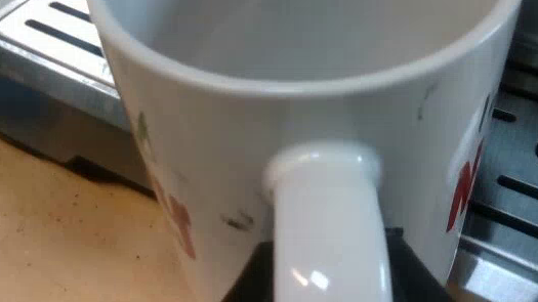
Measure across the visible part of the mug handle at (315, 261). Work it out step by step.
Physical span ≈ 1.6 cm
Opposite edges: (275, 264), (387, 256)
Apparent span = √((387 - 275)² + (264 - 256)²) = 112 px
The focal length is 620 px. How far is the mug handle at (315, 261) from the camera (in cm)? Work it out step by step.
Depth = focal length × physical span / apparent span = 620 × 1.6 / 112 = 8.9 cm
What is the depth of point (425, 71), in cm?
10.4
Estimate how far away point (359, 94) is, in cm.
10.0
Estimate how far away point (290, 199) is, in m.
0.099
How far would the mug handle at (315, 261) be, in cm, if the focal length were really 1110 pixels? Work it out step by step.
Depth = focal length × physical span / apparent span = 1110 × 1.6 / 112 = 15.9 cm
